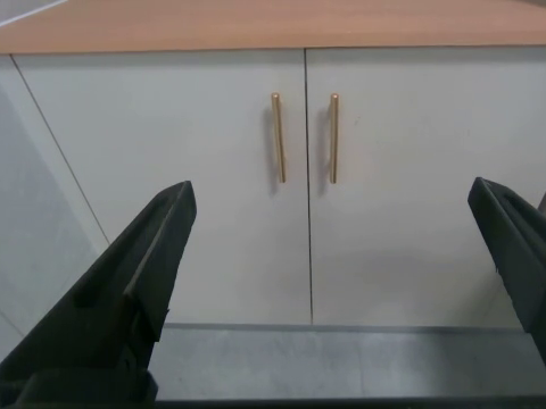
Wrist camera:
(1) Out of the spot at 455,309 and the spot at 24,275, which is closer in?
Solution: the spot at 24,275
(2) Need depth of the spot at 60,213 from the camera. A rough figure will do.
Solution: roughly 66 cm
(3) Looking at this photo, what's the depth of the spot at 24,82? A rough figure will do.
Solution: roughly 54 cm
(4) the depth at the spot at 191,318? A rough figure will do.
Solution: roughly 89 cm
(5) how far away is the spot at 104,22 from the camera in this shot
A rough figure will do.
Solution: roughly 55 cm
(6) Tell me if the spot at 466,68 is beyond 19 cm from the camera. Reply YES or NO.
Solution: YES
